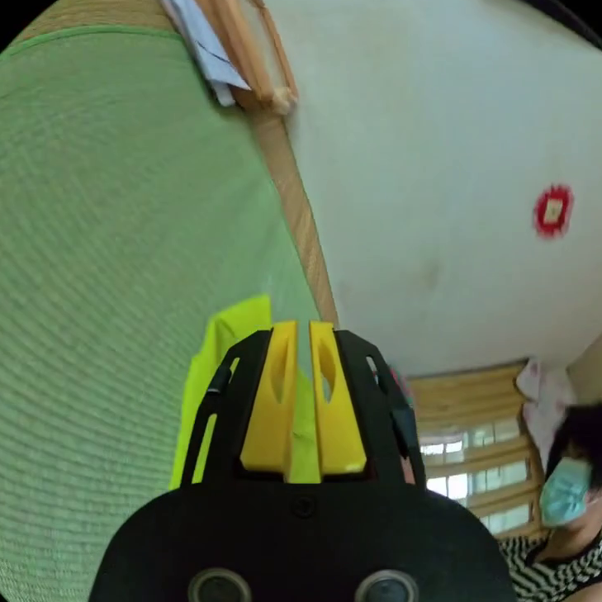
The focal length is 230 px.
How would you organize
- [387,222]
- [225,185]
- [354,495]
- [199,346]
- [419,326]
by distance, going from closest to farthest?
[354,495], [199,346], [225,185], [387,222], [419,326]

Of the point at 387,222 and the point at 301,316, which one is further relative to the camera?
the point at 387,222

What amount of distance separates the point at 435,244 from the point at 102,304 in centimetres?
100.7

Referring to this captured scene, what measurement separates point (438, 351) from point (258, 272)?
4.942 ft

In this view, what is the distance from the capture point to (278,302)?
42.3 cm

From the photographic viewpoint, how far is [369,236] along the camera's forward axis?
0.861 meters

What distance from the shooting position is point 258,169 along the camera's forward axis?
396mm

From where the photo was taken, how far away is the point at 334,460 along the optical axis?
0.057 meters

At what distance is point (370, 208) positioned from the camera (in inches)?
30.53

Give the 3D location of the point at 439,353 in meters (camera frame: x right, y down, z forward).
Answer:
(0.971, 0.339, 1.420)

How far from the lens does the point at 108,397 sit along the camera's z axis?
10.4cm

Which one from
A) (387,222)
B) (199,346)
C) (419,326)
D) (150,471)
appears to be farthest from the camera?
(419,326)

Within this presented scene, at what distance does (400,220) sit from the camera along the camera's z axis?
2.590 feet

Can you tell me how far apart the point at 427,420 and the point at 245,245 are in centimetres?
182.0

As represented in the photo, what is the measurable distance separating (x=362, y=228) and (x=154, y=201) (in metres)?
0.779

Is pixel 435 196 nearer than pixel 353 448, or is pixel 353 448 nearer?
pixel 353 448

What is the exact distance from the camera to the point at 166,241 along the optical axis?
18.1 cm

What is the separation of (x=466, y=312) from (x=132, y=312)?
4.628 feet

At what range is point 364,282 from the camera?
1044 mm

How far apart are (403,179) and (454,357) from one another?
4.501 feet

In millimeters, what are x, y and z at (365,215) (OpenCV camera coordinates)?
(230, -311, 800)

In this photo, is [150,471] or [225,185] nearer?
[150,471]

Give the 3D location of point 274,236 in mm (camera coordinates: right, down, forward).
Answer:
(-51, -125, 442)
